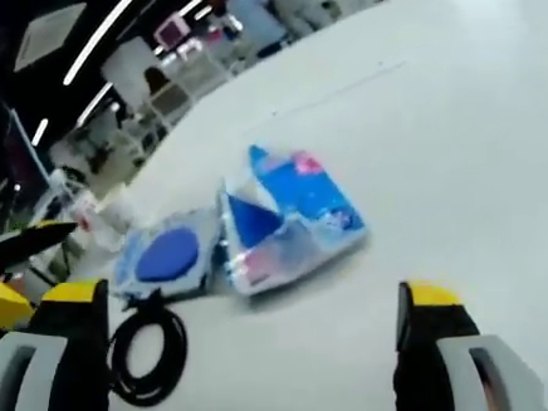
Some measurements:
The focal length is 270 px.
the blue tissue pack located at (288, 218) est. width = 10.7 cm
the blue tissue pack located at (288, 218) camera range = 16.0 cm
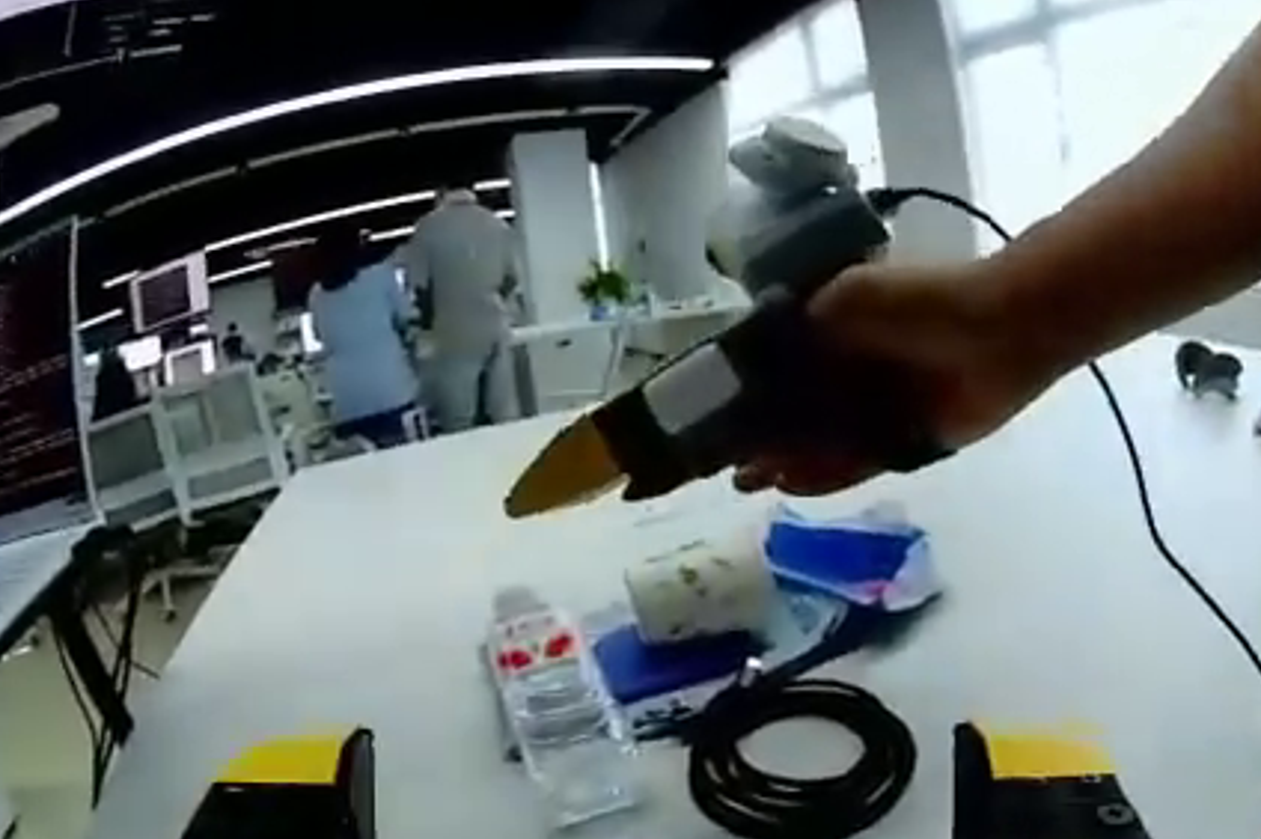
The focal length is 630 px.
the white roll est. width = 5.6 cm
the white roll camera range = 36.8 cm
